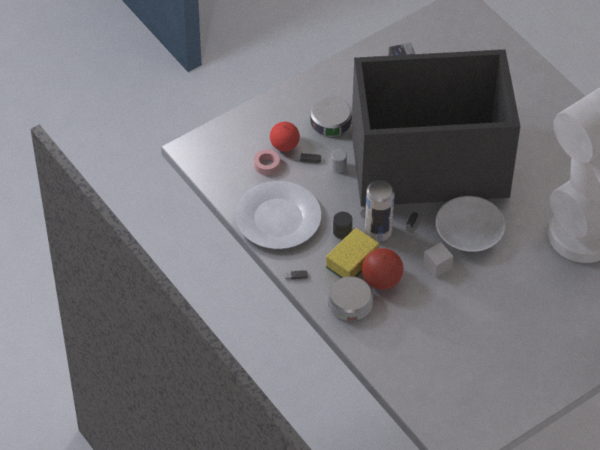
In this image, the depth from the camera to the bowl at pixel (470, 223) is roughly 3.9 metres.
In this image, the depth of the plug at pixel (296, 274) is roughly 3.8 metres.
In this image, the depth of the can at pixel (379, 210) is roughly 3.7 metres.
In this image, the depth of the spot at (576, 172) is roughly 3.7 metres.
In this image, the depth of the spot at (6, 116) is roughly 5.1 metres.
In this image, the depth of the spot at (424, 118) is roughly 4.0 metres.
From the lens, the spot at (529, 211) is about 3.9 metres away.
